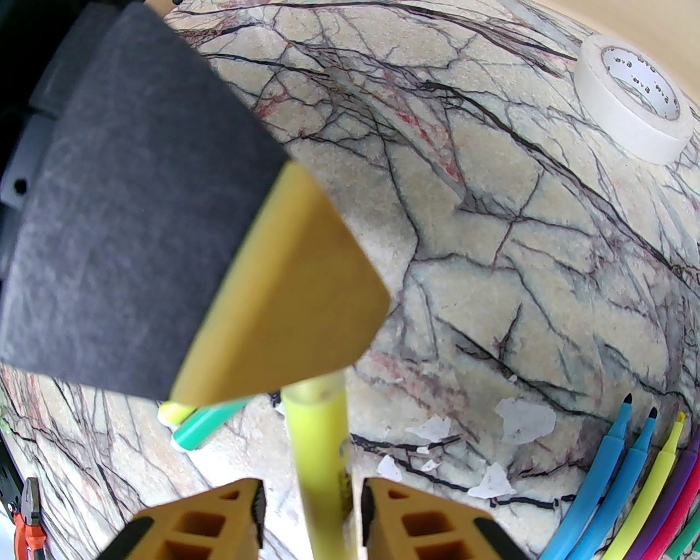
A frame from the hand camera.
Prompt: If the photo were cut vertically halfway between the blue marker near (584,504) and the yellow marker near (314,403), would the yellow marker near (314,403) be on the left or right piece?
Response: Left.

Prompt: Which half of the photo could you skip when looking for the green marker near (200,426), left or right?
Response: Right.

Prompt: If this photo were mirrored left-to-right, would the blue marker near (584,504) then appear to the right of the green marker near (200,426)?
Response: No.

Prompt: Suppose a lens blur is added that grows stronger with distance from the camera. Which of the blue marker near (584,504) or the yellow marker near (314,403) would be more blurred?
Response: The blue marker.

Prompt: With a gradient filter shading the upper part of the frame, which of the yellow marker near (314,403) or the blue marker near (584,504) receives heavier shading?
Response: The yellow marker.

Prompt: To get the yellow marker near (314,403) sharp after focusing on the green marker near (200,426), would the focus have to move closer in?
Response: Yes.

